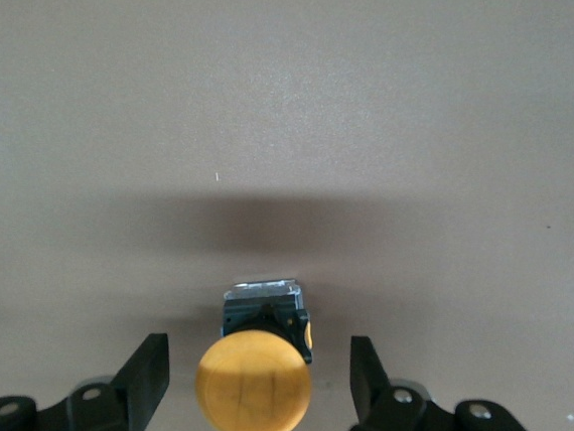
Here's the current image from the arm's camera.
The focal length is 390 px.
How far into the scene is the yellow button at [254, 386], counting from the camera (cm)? I'd estimate 12.6 centimetres.
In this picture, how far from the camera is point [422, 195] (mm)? That's 198 millimetres.
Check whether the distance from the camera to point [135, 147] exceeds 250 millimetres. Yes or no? No
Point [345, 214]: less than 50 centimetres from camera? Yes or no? Yes
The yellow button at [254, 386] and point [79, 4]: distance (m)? That's roughly 0.192 metres.
